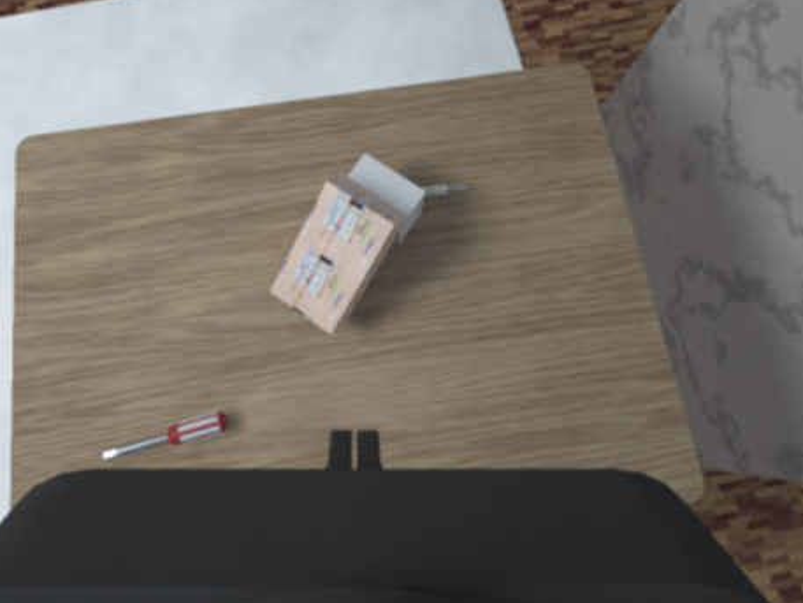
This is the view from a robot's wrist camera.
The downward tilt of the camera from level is 79 deg.
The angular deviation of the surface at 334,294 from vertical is 55 deg.
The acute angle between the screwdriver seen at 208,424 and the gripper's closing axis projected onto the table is 16 deg.
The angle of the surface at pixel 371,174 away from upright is 90 deg.
